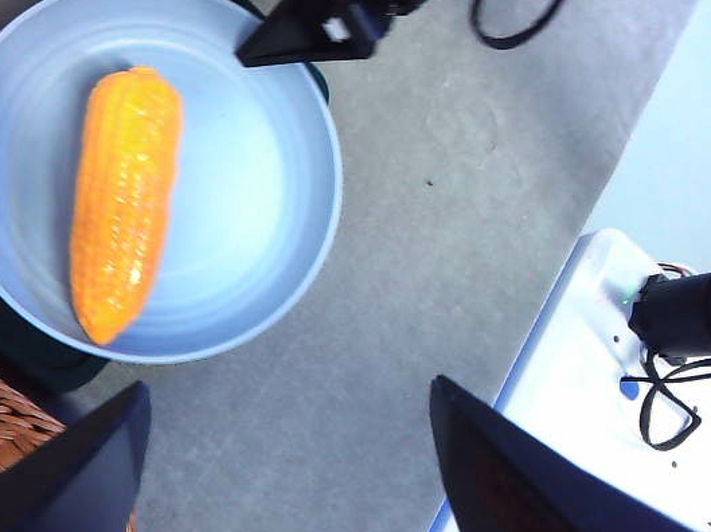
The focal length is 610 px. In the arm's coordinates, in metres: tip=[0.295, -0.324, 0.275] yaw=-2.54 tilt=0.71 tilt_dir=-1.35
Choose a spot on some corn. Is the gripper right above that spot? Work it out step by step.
Corn: at (128, 161)
Going straight down, the gripper lands at: (164, 419)
Gap right in the picture ≈ -0.034 m
Gap up in the picture ≈ 0.123 m
Picture right, in the arm's axes = (cos(yaw), sin(yaw)) = (cos(-2.54), sin(-2.54)) = (-0.824, -0.566)
Picture up, in the arm's axes = (-sin(yaw), cos(yaw)) = (0.566, -0.824)
Move = gap right · picture right + gap up · picture up = -0.034 · (-0.824, -0.566) + 0.123 · (0.566, -0.824) = (0.098, -0.082) m
New position = tip + move = (0.295, -0.324) + (0.098, -0.082) = (0.393, -0.406) m
Length of the move = √(0.098² + (-0.082)²) = 0.128 m
Lined up (within 0.02 m)? 0.128 ≥ 0.02, so no
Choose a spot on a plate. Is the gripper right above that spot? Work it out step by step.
Plate: at (257, 198)
Going straight down, the gripper lands at: (164, 419)
Gap right in the picture ≈ 0.045 m
Gap up in the picture ≈ 0.131 m
Picture right, in the arm's axes = (cos(yaw), sin(yaw)) = (cos(-2.54), sin(-2.54)) = (-0.824, -0.566)
Picture up, in the arm's axes = (-sin(yaw), cos(yaw)) = (0.566, -0.824)
Move = gap right · picture right + gap up · picture up = 0.045 · (-0.824, -0.566) + 0.131 · (0.566, -0.824) = (0.037, -0.133) m
New position = tip + move = (0.295, -0.324) + (0.037, -0.133) = (0.332, -0.457) m
Length of the move = √(0.037² + (-0.133)²) = 0.138 m
Lined up (within 0.02 m)? 0.138 ≥ 0.02, so no
